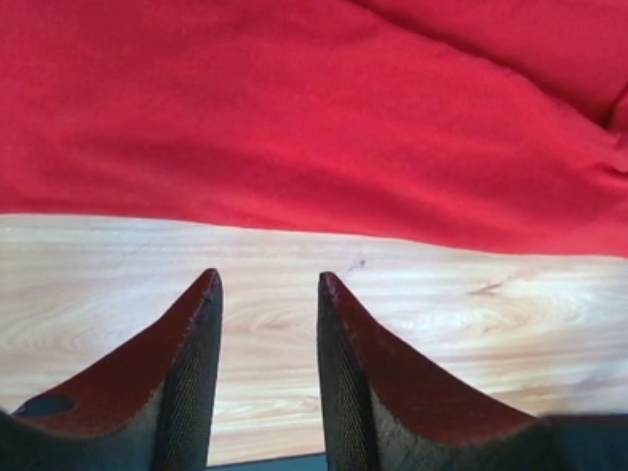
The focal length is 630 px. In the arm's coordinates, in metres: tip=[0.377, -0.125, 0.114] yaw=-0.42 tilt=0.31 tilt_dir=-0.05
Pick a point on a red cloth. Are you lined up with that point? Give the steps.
Red cloth: pixel (230, 19)
Going straight down, the gripper lands at: (191, 72)
Offset right in the picture ≈ 0.015 m
Offset up in the picture ≈ 0.019 m
Picture right, in the arm's axes = (cos(yaw), sin(yaw)) = (cos(-0.42), sin(-0.42)) = (0.913, -0.408)
Picture up, in the arm's axes = (-sin(yaw), cos(yaw)) = (0.408, 0.913)
Move = offset right × picture right + offset up × picture up = 0.015 × (0.913, -0.408) + 0.019 × (0.408, 0.913) = (0.021, 0.011) m
Goal = tip + move = (0.377, -0.125) + (0.021, 0.011) = (0.398, -0.114) m
Length of the move = √(0.021² + 0.011²) = 0.024 m
Lined up (within 0.02 m)? 0.024 ≥ 0.02, so no
